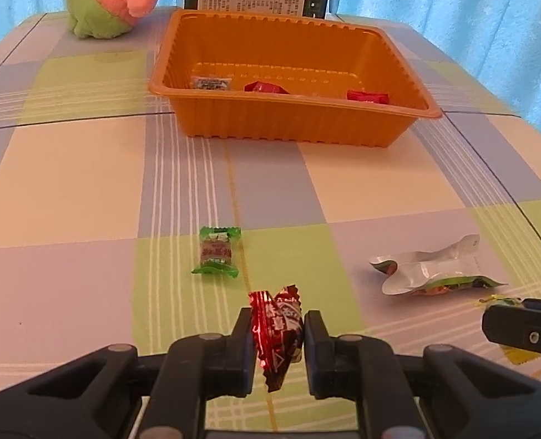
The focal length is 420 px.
[INFO] the spot at pixel column 491, row 182 to the spot at pixel column 290, row 101 dist (inches): 9.6
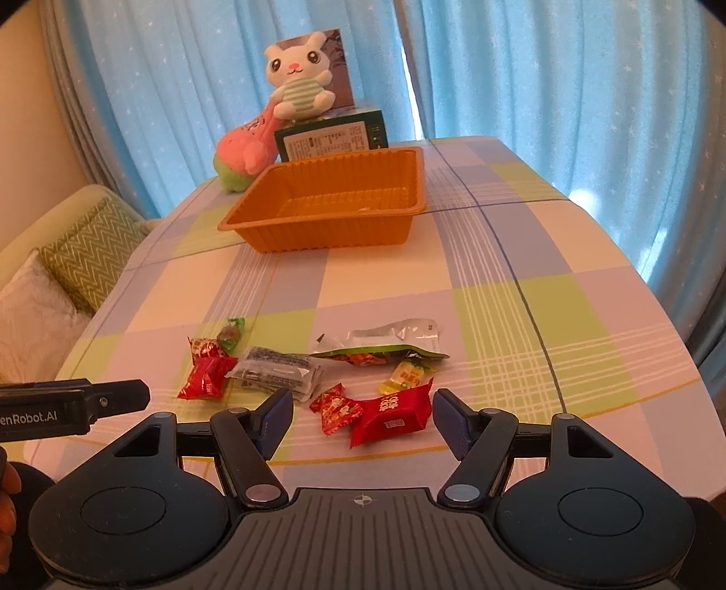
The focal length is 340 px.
[INFO] the spot at pixel column 294, row 287 to the spot at pixel column 161, row 132 dist (inches): 46.7
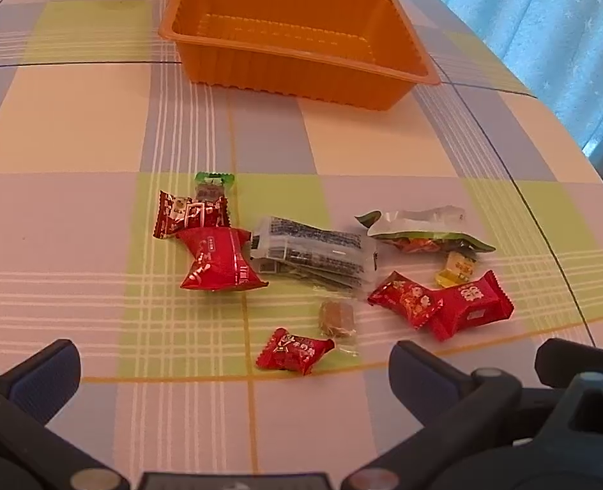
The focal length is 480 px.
[INFO] the spot at pixel column 528, row 244 to the spot at pixel column 99, row 149 dist (inches): 15.6
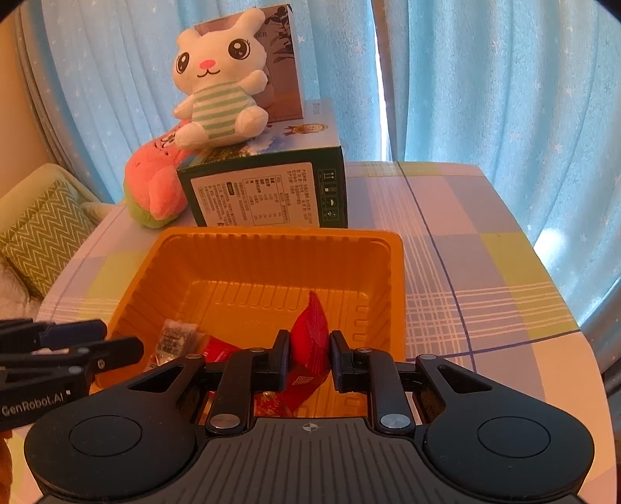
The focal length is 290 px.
[INFO] the spot at pixel column 292, row 259 to the spot at pixel column 94, row 221 dist (inches): 45.1
